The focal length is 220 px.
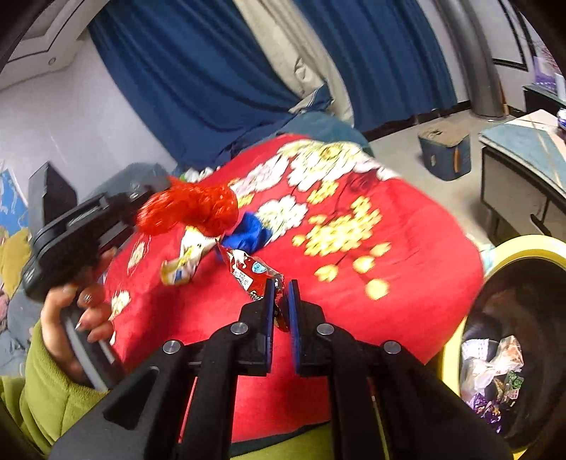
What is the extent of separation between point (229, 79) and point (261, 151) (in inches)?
49.15

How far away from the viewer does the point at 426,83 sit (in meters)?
1.254

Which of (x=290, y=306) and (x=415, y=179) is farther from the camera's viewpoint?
(x=415, y=179)

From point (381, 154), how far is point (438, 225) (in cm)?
157.1

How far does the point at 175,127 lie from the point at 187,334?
171.0 centimetres

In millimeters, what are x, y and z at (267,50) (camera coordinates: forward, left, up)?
(1151, 98, 1308)

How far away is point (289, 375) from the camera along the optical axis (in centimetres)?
14.2

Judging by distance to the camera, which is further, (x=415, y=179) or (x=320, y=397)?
(x=415, y=179)

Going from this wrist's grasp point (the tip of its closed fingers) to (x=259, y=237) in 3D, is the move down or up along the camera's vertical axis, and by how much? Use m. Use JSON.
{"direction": "up", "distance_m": 0.030}

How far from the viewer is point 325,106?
1323mm

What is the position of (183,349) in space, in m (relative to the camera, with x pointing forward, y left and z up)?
(0.066, 0.036, -0.043)

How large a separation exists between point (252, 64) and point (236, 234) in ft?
5.293

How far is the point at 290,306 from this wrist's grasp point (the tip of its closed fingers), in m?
0.030

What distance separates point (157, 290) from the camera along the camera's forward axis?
315 millimetres

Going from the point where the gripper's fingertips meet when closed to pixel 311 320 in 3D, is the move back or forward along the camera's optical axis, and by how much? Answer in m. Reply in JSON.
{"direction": "back", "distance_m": 0.042}

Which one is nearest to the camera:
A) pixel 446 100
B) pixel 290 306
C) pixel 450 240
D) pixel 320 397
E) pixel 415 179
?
pixel 290 306

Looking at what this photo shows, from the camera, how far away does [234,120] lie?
5.004 ft

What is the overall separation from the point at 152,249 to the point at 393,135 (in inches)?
77.00

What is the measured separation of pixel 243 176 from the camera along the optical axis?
54.7 centimetres

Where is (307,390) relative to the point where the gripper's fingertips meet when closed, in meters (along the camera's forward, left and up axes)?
(0.001, -0.018, -0.082)

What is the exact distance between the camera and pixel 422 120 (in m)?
1.517

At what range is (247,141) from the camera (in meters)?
1.481

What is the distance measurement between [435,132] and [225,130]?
1.461 m

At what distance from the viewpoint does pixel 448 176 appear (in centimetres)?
91.7

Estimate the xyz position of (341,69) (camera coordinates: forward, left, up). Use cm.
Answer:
(132.2, -48.1, 129.8)

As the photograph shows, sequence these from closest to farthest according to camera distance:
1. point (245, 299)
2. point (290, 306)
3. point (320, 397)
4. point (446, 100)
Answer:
point (290, 306) → point (320, 397) → point (245, 299) → point (446, 100)

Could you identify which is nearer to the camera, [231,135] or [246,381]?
[246,381]
